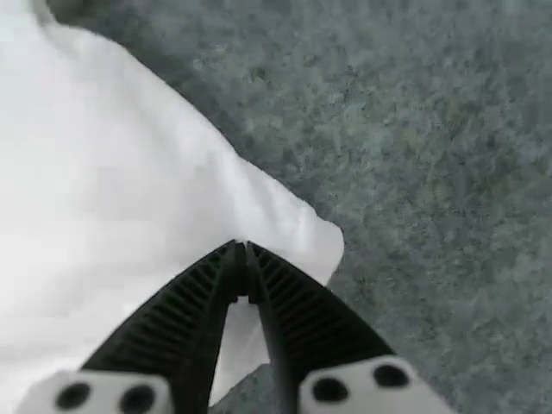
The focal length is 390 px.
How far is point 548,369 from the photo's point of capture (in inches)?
7.15

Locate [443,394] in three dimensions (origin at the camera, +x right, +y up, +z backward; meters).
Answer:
(0.076, -0.086, -0.174)

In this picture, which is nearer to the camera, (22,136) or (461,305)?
(22,136)

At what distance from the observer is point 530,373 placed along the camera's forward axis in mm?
180

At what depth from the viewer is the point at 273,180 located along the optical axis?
12.9cm

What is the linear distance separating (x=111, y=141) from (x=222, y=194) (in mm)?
37

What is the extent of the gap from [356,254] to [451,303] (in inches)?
1.87

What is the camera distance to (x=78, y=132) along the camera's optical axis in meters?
0.11

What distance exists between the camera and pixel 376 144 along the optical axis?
13.2 cm

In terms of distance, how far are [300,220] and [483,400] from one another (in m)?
0.13

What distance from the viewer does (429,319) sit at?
0.16 metres

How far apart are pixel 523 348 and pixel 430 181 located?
0.10 meters

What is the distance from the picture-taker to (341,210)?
0.14 meters

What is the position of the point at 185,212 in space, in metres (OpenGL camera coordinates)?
(-0.028, -0.004, -0.126)

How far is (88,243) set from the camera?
124 mm

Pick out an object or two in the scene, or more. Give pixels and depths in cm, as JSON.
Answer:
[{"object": "white shirt", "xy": [103, 172], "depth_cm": 11.9}]

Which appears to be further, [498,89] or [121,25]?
[498,89]

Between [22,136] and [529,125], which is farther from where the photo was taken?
[529,125]
